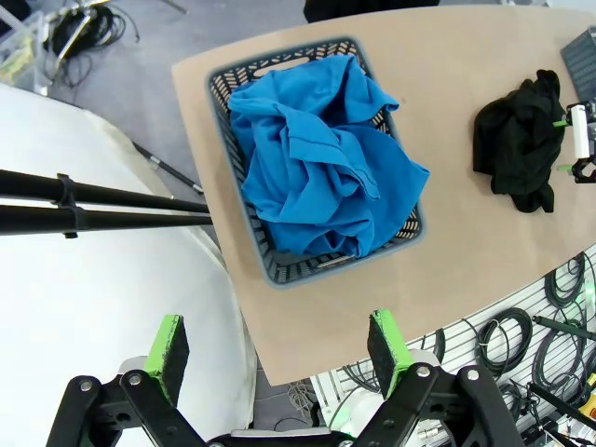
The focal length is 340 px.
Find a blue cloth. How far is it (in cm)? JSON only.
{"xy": [331, 183], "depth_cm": 38.4}
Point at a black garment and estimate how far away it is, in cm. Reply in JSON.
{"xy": [516, 137], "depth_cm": 46.9}
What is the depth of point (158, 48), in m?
1.401
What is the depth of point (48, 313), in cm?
45.8
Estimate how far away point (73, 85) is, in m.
1.388
